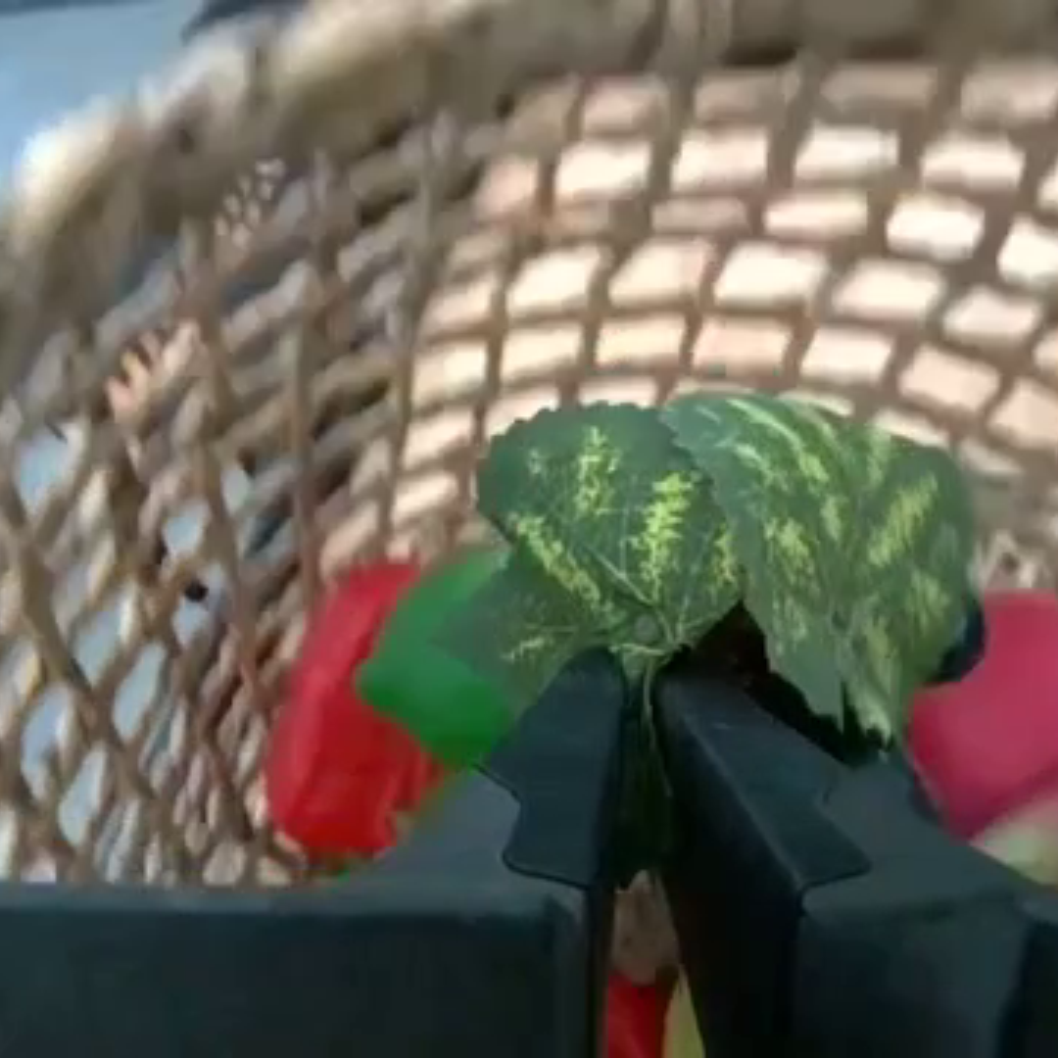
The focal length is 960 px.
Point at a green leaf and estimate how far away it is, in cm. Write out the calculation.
Position in the image: (592, 486)
Edge pixels: (547, 577), (692, 463)
Size in the image = √((692 − 547)² + (577 − 463)²) = 184 px
Real size ≈ 2.0 cm
Distance = focal length × real size / size in the image = 960 × 2.0 / 184 = 10.4 cm
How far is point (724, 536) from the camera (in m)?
0.097
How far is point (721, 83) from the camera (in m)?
0.176
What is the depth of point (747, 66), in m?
0.173
